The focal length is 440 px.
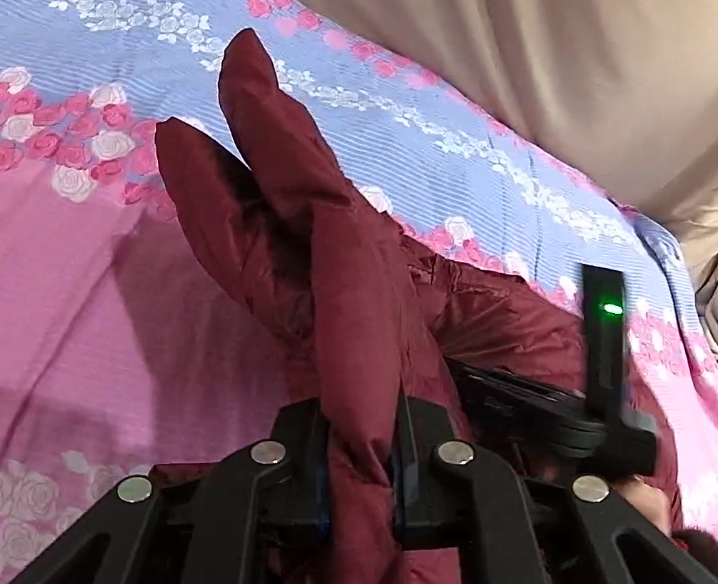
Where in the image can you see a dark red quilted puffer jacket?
[307,247]

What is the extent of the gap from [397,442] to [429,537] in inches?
0.90

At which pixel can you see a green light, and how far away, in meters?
[614, 309], 0.211 meters

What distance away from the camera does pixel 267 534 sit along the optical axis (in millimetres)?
68

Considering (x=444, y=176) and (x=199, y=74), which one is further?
(x=444, y=176)

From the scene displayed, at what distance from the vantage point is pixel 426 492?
0.241 feet

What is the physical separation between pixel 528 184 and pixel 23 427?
0.612 metres

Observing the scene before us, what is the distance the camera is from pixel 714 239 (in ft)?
2.147

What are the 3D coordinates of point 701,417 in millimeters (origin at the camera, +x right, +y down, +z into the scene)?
(558, 220, 542)

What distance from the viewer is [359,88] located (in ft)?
1.633

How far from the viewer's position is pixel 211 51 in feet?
1.317

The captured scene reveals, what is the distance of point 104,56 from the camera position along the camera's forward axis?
31.9 cm

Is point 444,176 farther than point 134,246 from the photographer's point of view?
Yes

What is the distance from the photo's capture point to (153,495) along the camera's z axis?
0.214ft

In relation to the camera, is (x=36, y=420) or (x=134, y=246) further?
(x=134, y=246)

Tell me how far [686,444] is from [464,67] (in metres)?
0.622

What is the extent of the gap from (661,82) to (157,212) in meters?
0.709

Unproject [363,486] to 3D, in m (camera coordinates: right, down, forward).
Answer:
(0.001, 0.039, 0.082)

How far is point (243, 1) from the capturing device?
42.8 cm
